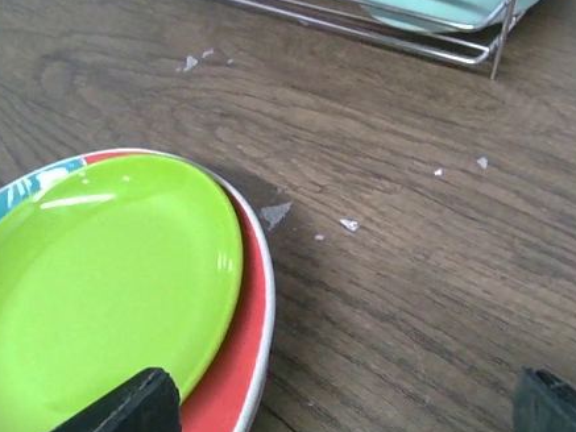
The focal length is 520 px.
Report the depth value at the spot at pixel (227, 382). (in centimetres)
That's 19.1 centimeters.
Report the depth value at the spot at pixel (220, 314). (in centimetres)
That's 20.1 centimeters.
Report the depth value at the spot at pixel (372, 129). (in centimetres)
That's 29.0 centimeters.
